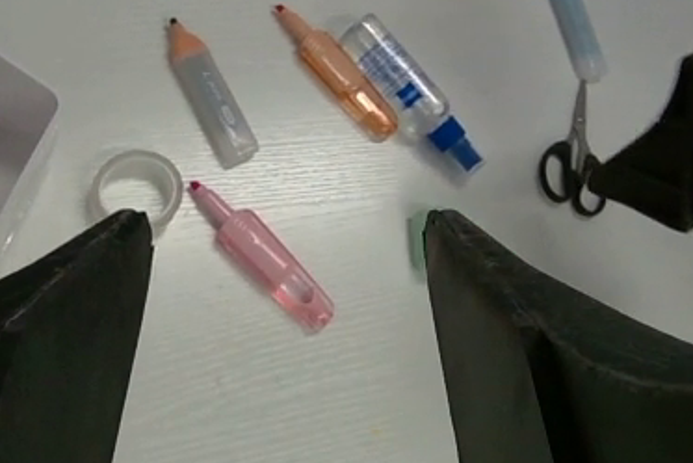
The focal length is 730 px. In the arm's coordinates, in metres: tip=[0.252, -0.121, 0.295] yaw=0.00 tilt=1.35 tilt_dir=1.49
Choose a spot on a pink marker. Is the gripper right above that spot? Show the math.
Pink marker: at (248, 242)
Going straight down, the gripper lands at: (121, 389)
Error right in the image ≈ 0.062 m
Error up in the image ≈ 0.083 m
Image right, in the arm's axes = (cos(yaw), sin(yaw)) = (cos(0.00), sin(0.00)) = (1.000, 0.000)
Image up, in the arm's axes = (-sin(yaw), cos(yaw)) = (0.000, 1.000)
Move = error right × image right + error up × image up = 0.062 × (1.000, 0.000) + 0.083 × (0.000, 1.000) = (0.062, 0.083) m
Target = tip + move = (0.252, -0.121) + (0.062, 0.083) = (0.314, -0.038) m
Distance to move = √(0.062² + 0.083²) = 0.104 m
Lined up (within 0.02 m)? 0.104 ≥ 0.02, so no
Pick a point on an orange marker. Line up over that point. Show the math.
Orange marker: at (318, 49)
Going straight down, the gripper lands at: (121, 389)
Error right in the image ≈ 0.104 m
Error up in the image ≈ 0.220 m
Image right, in the arm's axes = (cos(yaw), sin(yaw)) = (cos(0.00), sin(0.00)) = (1.000, 0.000)
Image up, in the arm's axes = (-sin(yaw), cos(yaw)) = (0.000, 1.000)
Move = error right × image right + error up × image up = 0.104 × (1.000, 0.000) + 0.220 × (0.000, 1.000) = (0.104, 0.220) m
Target = tip + move = (0.252, -0.121) + (0.104, 0.220) = (0.356, 0.099) m
Distance to move = √(0.104² + 0.220²) = 0.243 m
Lined up to begin with (within 0.02 m)? 0.243 ≥ 0.02, so no
